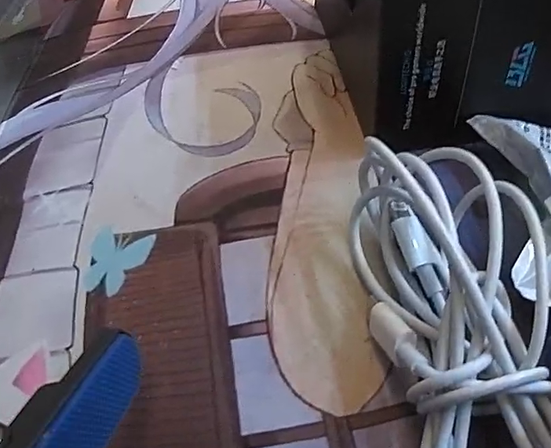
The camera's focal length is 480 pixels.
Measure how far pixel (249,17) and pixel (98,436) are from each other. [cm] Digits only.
21.2
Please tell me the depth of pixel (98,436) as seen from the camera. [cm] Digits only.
9.0
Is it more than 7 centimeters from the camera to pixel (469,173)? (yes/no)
Yes
